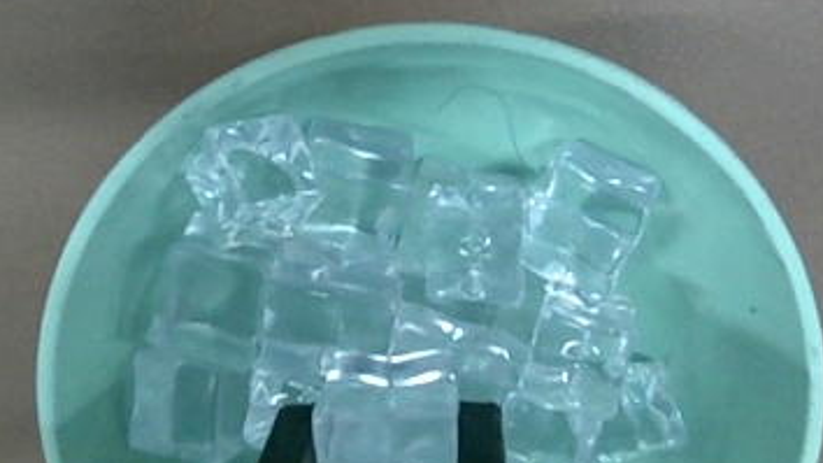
Prompt: Is the ice cube located at <589, 205> too wide for gripper fingers that max out at 5 cm? (yes/no)
Response: No.

Prompt: For reaching the green bowl located at <491, 98>, does the ice cube located at <589, 205> go up or down in the picture?
Response: Up.

Prompt: Which direction must the ice cube located at <589, 205> be moved, horizontally, to be centred in the photograph?
Response: Left.

